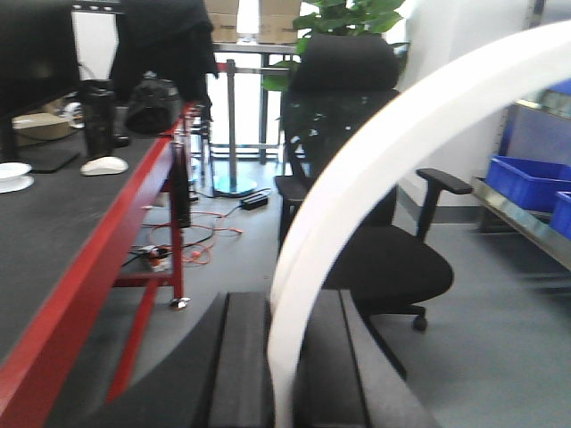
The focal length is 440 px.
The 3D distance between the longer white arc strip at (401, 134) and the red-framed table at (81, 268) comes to 0.71 m.
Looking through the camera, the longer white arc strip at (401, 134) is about 0.08 m away.
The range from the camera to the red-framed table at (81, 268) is 0.70 m.
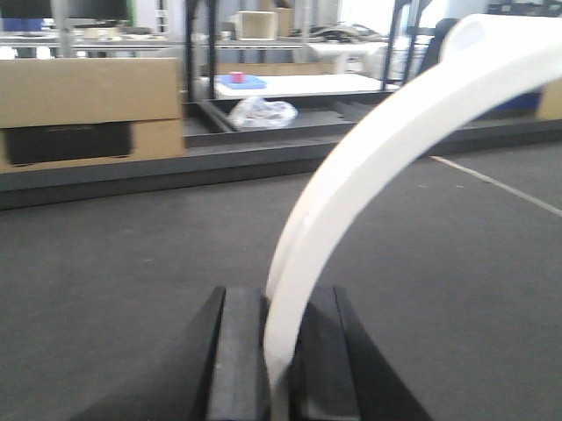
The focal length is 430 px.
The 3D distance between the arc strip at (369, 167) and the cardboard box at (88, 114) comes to 0.91 m.
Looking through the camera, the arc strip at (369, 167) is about 0.09 m away.
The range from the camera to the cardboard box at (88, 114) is 0.90 m.
